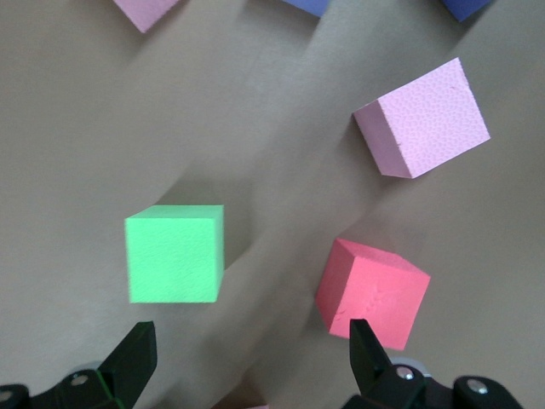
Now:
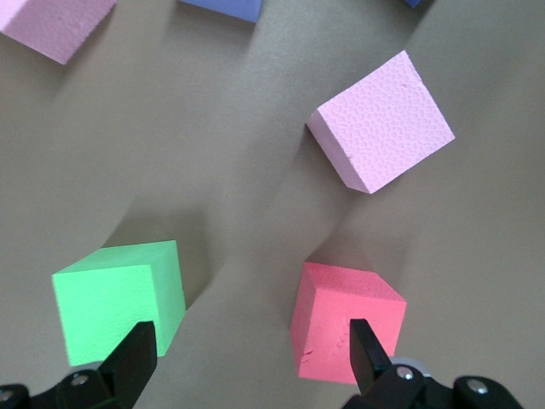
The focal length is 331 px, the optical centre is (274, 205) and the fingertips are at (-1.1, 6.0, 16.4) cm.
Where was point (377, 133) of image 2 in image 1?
[425, 126]
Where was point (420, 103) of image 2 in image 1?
[464, 105]
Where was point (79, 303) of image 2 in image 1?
[146, 247]
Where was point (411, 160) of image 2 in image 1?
[451, 153]
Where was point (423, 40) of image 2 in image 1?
[465, 52]
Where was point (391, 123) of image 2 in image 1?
[438, 119]
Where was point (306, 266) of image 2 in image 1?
[338, 241]
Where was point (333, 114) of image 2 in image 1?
[390, 105]
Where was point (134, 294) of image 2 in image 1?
[197, 244]
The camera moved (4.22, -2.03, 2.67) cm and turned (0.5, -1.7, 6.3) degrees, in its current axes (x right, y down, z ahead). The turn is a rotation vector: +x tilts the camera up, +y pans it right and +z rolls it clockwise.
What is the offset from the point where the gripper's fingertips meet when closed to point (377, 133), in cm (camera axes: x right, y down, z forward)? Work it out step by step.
Match in image 1: (425, 126)
Lens distortion: small
Corrected for the turn = (425, 126) rotated by (-0.5, 1.7, -6.3) degrees = (427, 111)
Disparity in x = 427 - 377 = 50 px
Pixels from centre = 427 - 274 = 153 px
Depth = (focal length * move right - pixels from centre * move ahead) / disparity = (331 * 4.22 - 153 * 2.67) / 50 = (1396.82 - 408.51) / 50 = 988.31 / 50 = 19.8 cm
Right of the camera = (x - centre x) * depth / focal length = (377 - 274) * 19.8 / 331 = 6.2 cm
Down from the camera = (y - centre y) * depth / focal length = (133 - 205) * 19.8 / 331 = -4.3 cm
Offset = (right, down, depth) - fingertips = (6.2, -4.3, 19.8) - (-1.1, 6.0, 16.4) = (7.3, -10.3, 3.4) cm
Is that point where the fingertips would close? no
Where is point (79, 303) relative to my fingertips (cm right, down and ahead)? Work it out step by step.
Match in image 1: (146, 247)
Lens distortion: small
Corrected for the turn = (146, 247) rotated by (-0.5, 1.7, -6.3) degrees = (162, 263)
Disparity in x = 162 - 79 = 83 px
Pixels from centre = 162 - 274 = -112 px
Depth = (focal length * move right - pixels from centre * move ahead) / disparity = (331 * 4.22 - (-112) * 2.67) / 83 = (1396.82 - (-299.04)) / 83 = 1695.86 / 83 = 20.4 cm
Right of the camera = (x - centre x) * depth / focal length = (79 - 274) * 20.4 / 331 = -12.0 cm
Down from the camera = (y - centre y) * depth / focal length = (303 - 205) * 20.4 / 331 = 6.0 cm
Offset = (right, down, depth) - fingertips = (-12.0, 6.0, 20.4) - (-1.1, 6.0, 16.4) = (-10.9, 0.0, 4.0) cm
Is that point where the fingertips would close? no
